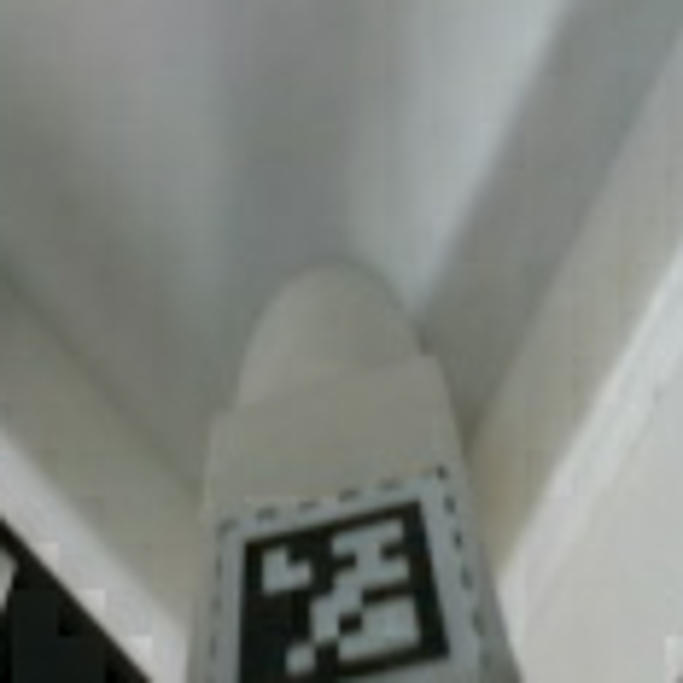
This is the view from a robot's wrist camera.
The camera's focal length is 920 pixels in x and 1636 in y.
Camera-to-point at (370, 294) range? Reply in plain English.
Looks like 14.8 cm.
Camera-to-leg at (353, 586) range? Reply in plain English.
Looks like 9.8 cm.
Camera-to-point at (300, 242) range? Reply in plain English.
Looks like 15.1 cm.
